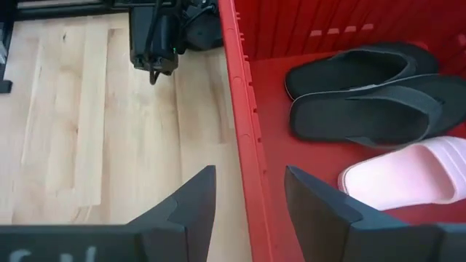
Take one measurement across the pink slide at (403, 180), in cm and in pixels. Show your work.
Actual size ≈ 8.7 cm
Endpoints: (400, 149), (406, 205)
Size in pixels = √((406 - 400)² + (205 - 149)²) = 56 px
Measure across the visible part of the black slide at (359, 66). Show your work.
Actual size ≈ 26.9 cm
Endpoints: (285, 80), (431, 54)
Size in pixels = √((431 - 285)² + (80 - 54)²) = 148 px
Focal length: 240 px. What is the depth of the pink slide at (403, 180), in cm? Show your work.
Depth = focal length × actual size / size in pixels = 240 × 8.7 / 56 = 37.3 cm
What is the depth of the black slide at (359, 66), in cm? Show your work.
Depth = focal length × actual size / size in pixels = 240 × 26.9 / 148 = 43.6 cm
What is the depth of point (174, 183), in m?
0.408
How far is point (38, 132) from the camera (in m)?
0.432
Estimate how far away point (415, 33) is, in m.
0.447
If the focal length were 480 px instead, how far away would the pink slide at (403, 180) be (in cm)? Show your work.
Depth = focal length × actual size / size in pixels = 480 × 8.7 / 56 = 74.6 cm
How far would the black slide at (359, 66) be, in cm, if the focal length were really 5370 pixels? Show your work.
Depth = focal length × actual size / size in pixels = 5370 × 26.9 / 148 = 976.0 cm
